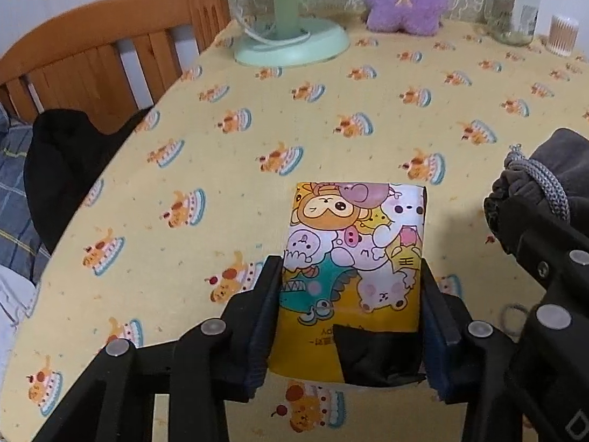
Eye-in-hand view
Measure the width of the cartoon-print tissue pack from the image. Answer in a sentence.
The true width of the cartoon-print tissue pack is 4.4 centimetres.
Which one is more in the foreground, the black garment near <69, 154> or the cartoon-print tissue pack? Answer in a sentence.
Weighing the black garment near <69, 154> against the cartoon-print tissue pack for camera distance, the nearer is the cartoon-print tissue pack.
